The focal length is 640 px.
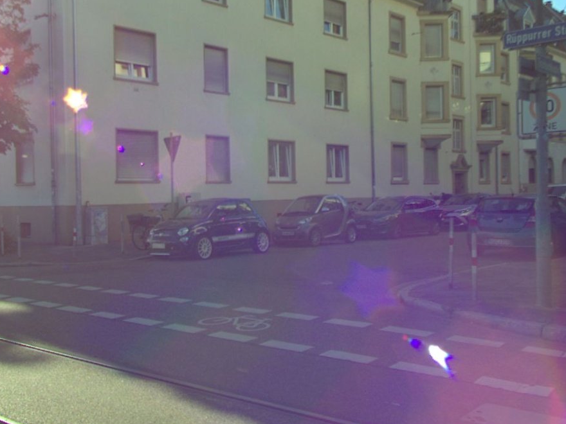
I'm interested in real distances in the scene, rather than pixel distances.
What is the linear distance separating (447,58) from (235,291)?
27.8 m

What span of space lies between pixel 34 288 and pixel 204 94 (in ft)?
43.2

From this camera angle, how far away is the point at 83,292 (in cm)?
982

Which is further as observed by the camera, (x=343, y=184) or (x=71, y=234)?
(x=343, y=184)

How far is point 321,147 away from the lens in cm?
2791

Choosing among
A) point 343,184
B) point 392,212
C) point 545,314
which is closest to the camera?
point 545,314

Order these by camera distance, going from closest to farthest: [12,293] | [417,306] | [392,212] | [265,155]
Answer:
[417,306] → [12,293] → [392,212] → [265,155]

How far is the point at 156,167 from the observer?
20809 mm

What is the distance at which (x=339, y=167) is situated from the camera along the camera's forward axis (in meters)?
29.8

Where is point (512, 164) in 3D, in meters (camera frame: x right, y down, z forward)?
(14.71, -3.03, 44.16)

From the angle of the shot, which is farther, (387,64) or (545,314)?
(387,64)

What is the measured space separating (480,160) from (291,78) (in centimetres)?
1816

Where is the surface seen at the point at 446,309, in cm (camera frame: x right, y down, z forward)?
(193, 114, 811)

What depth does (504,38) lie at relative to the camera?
8053 mm

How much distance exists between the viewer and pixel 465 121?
3885 cm

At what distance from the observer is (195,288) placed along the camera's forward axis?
33.7 ft

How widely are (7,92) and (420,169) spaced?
23816mm

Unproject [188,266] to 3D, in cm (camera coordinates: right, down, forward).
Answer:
(-208, 118, 1397)

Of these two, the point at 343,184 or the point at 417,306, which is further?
the point at 343,184

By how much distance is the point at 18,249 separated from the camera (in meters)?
16.8

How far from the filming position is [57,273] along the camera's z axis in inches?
497

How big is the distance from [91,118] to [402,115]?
18.9 m

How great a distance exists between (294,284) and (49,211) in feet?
34.9
